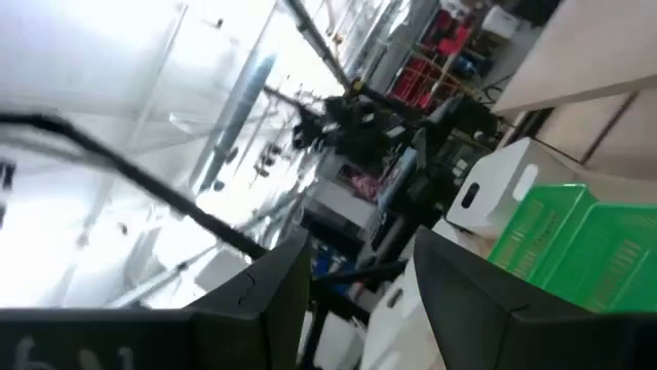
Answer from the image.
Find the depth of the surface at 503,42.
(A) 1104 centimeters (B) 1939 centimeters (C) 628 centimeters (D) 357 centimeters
D
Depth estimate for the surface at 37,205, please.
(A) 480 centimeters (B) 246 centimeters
B
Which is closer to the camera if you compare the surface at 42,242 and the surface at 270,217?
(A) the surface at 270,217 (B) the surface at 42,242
B
